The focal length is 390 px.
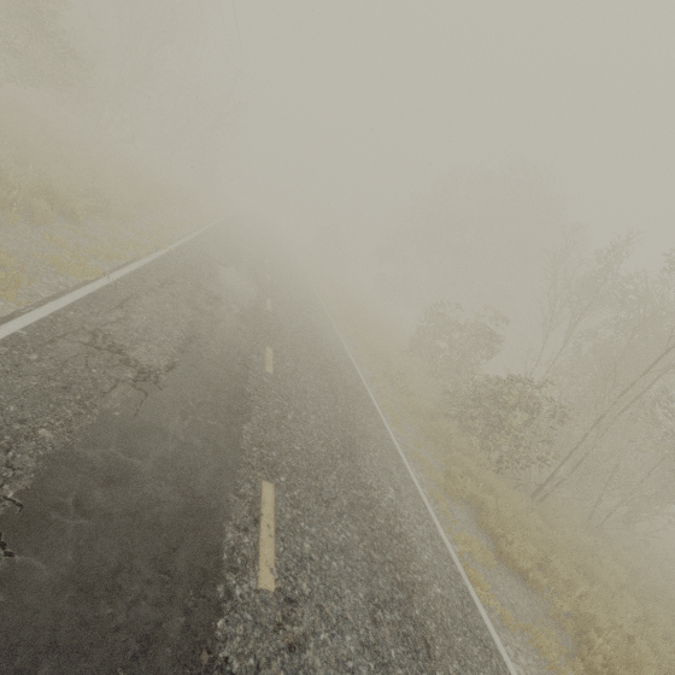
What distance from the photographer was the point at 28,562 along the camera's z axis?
8.88ft

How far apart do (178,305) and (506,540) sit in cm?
883

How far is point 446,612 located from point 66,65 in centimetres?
2287

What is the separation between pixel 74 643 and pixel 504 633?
5.72 meters

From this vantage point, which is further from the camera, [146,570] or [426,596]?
[426,596]

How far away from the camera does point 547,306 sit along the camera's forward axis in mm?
34236

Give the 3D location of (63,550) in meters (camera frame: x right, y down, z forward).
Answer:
(-2.08, 1.62, 2.90)

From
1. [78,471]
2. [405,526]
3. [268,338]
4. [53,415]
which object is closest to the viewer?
[78,471]

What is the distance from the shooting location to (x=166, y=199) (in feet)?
67.0

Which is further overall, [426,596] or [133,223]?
[133,223]

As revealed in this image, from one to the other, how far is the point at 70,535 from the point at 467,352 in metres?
18.3

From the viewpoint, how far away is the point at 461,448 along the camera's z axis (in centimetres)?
1159

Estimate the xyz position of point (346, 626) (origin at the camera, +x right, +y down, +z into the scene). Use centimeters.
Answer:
(9, 288, 373)

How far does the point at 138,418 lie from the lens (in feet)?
15.3

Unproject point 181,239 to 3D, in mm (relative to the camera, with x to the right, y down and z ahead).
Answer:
(-5991, -3748, 15062)

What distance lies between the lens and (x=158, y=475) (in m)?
4.04

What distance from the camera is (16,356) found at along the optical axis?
4.51 metres

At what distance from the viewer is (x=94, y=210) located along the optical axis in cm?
1148

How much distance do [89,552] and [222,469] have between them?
1787 millimetres

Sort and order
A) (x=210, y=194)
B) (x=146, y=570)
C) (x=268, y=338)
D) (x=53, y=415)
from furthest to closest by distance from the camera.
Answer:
(x=210, y=194) > (x=268, y=338) > (x=53, y=415) > (x=146, y=570)

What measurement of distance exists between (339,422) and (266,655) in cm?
521

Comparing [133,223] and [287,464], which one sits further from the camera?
[133,223]
